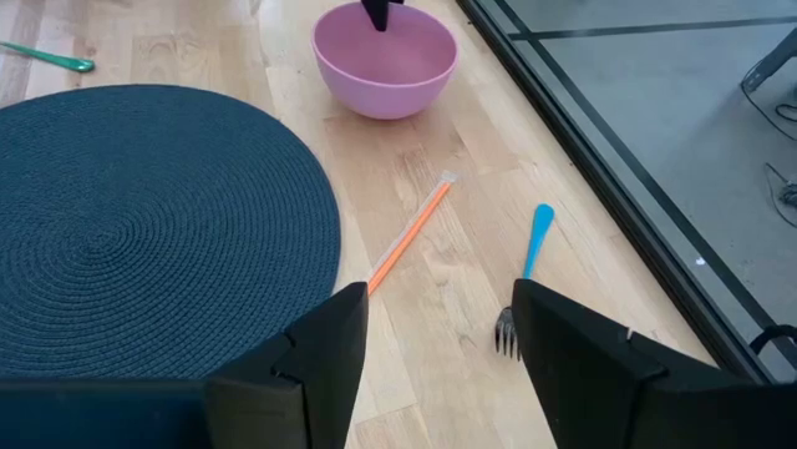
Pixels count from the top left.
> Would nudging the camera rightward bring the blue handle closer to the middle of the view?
Yes
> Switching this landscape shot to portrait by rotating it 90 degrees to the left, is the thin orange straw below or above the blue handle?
Below
